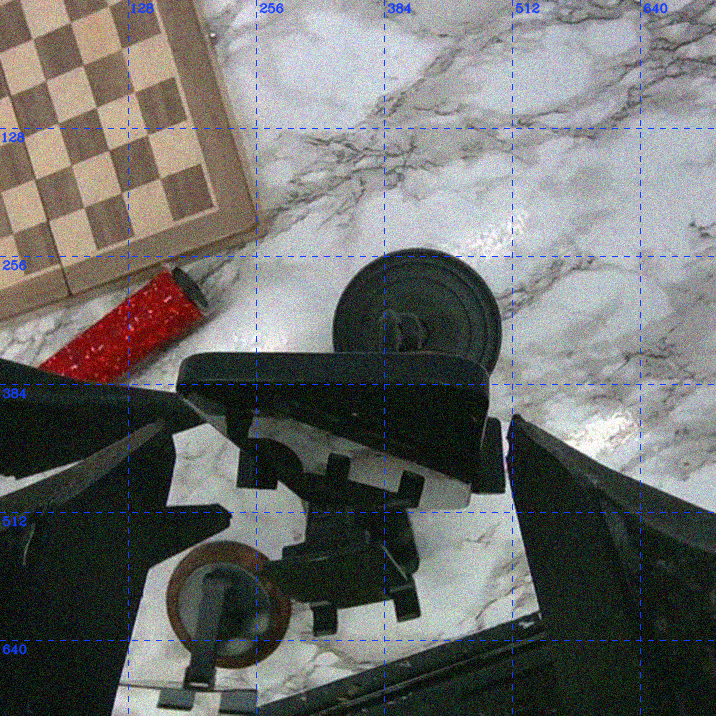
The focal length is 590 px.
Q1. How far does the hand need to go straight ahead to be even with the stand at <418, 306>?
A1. 7.8 in

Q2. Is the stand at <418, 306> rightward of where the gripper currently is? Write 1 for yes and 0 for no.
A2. 1

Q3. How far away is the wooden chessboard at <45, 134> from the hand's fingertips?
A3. 14.9 in

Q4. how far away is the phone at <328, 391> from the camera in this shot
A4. 5.0 in

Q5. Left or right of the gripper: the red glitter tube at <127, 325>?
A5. Left

